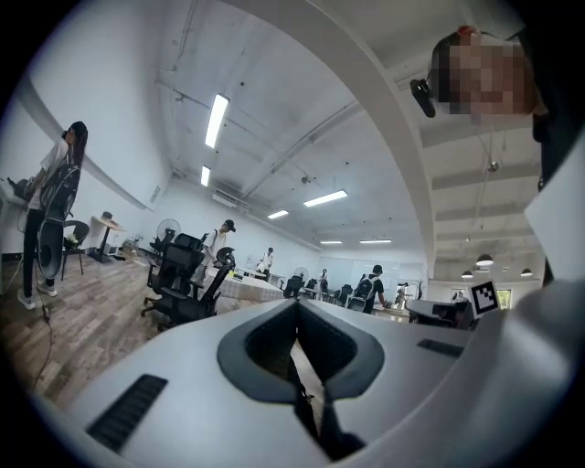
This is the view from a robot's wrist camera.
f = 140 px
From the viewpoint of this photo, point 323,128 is 2.07 metres away.
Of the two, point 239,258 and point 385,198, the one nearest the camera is point 385,198.
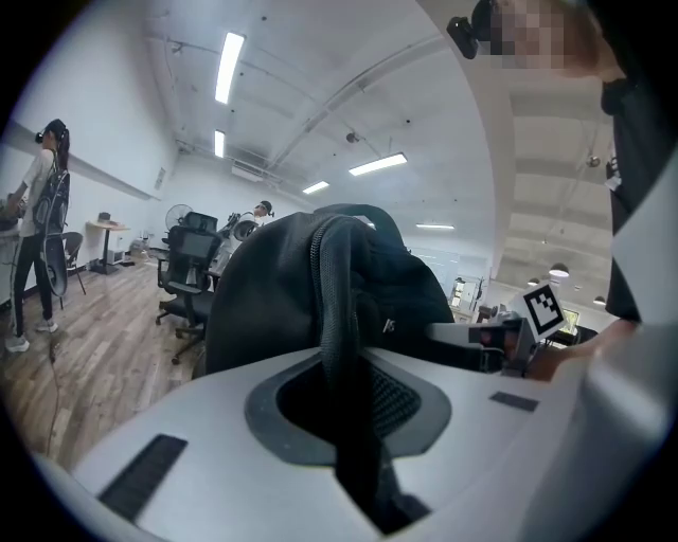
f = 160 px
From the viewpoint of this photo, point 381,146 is 2.87 metres away.
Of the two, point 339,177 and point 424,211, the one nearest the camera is point 339,177.
